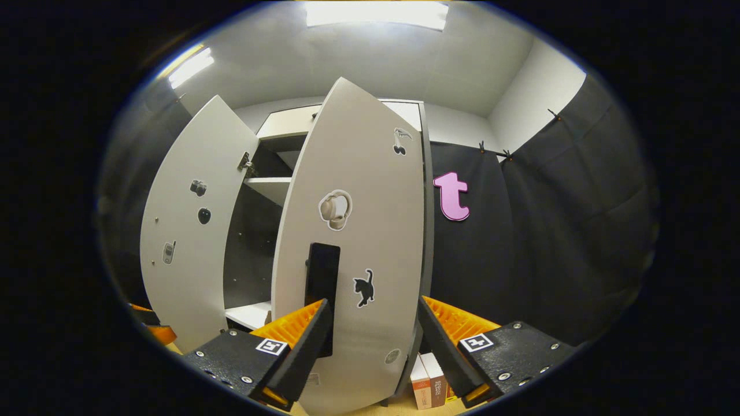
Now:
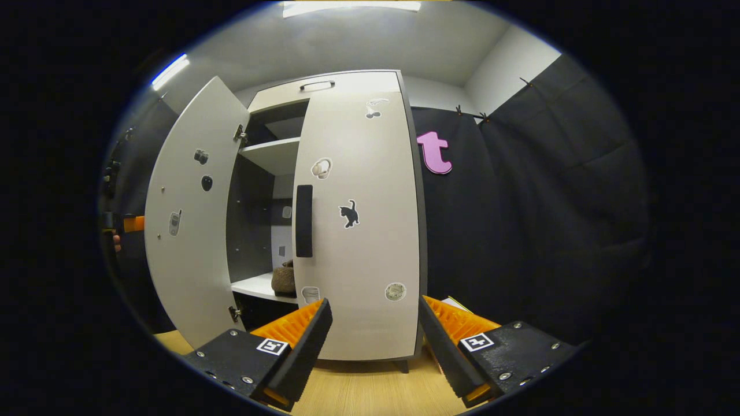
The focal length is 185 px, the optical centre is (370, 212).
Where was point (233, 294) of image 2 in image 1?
[227, 321]
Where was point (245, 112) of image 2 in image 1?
[253, 138]
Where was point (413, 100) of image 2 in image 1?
[434, 134]
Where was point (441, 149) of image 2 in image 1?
[460, 193]
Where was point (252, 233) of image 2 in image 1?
[252, 265]
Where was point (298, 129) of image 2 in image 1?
hidden
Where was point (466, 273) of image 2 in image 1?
hidden
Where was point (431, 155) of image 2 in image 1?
[448, 200]
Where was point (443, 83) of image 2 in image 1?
[467, 115]
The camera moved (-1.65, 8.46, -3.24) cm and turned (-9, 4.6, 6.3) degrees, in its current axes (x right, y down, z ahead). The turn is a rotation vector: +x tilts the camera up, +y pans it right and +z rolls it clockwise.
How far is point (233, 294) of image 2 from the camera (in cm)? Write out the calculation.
Match in image 1: (227, 321)
Lens distortion: too large to triangulate
Depth by eye ≈ 36.3 cm
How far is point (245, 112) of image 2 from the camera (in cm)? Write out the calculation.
Match in image 1: (253, 138)
Lens distortion: too large to triangulate
Depth by eye ≈ 39.7 cm
